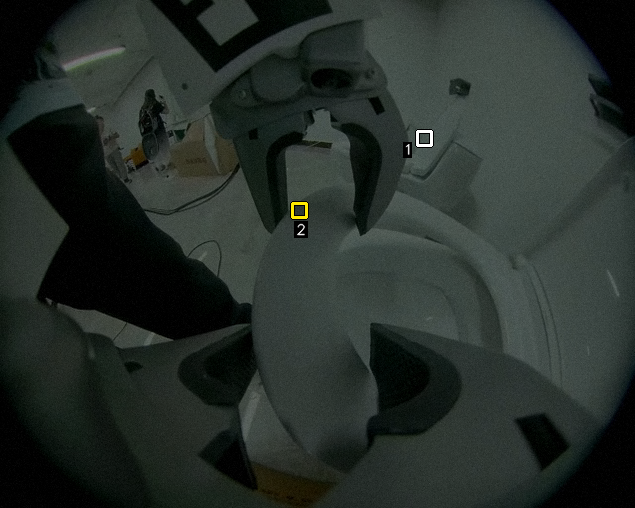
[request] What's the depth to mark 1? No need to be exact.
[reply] about 62 cm
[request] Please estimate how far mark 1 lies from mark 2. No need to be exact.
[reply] about 101 cm
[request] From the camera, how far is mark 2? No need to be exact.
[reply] about 12 cm
